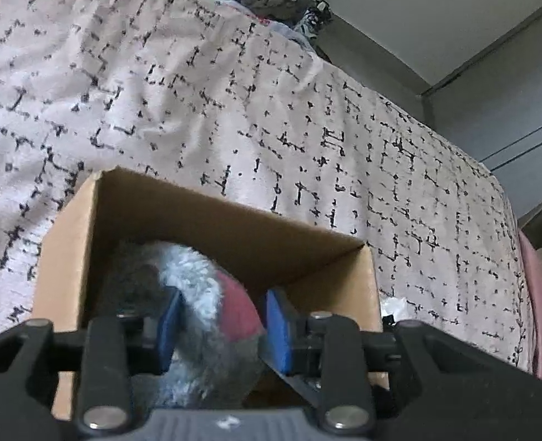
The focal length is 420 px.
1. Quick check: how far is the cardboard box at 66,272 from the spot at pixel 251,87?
The segment joining the cardboard box at 66,272 and the spot at pixel 251,87 has a length of 27.6 cm.
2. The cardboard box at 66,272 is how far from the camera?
From the lens, the cardboard box at 66,272 is about 14.5 cm away.
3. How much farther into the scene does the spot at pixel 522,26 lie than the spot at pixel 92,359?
How much farther the spot at pixel 522,26 is than the spot at pixel 92,359 from the camera: 114.6 cm.
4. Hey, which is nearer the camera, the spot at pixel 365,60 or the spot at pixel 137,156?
Looking at the spot at pixel 365,60 and the spot at pixel 137,156, the camera sits closer to the spot at pixel 137,156.
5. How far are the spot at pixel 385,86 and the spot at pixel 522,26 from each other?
Measured point to point, the spot at pixel 385,86 and the spot at pixel 522,26 are 62.2 cm apart.
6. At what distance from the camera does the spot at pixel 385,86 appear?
The spot at pixel 385,86 has a depth from the camera of 145.3 cm.
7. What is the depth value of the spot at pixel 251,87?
The distance between the lens and the spot at pixel 251,87 is 37.2 cm.
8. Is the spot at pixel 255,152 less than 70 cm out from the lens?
yes
